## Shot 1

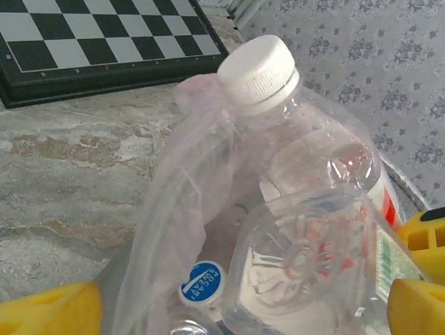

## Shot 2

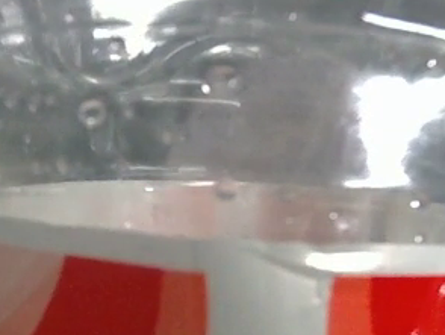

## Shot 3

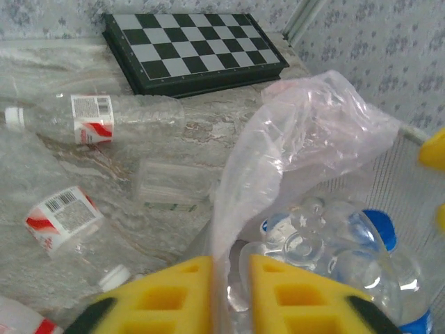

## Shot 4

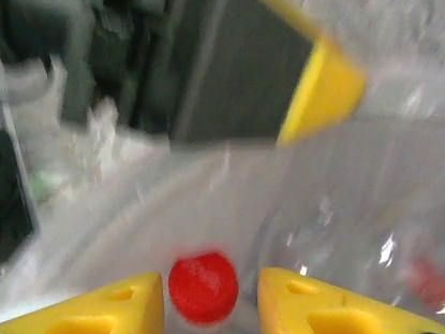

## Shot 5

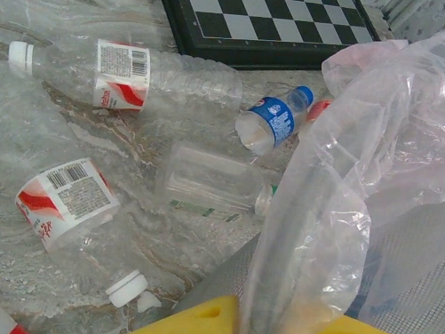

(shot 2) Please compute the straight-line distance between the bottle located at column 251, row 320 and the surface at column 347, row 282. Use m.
0.009

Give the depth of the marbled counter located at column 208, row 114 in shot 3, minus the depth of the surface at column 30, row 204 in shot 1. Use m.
0.141

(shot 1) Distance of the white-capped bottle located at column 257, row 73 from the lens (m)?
0.136

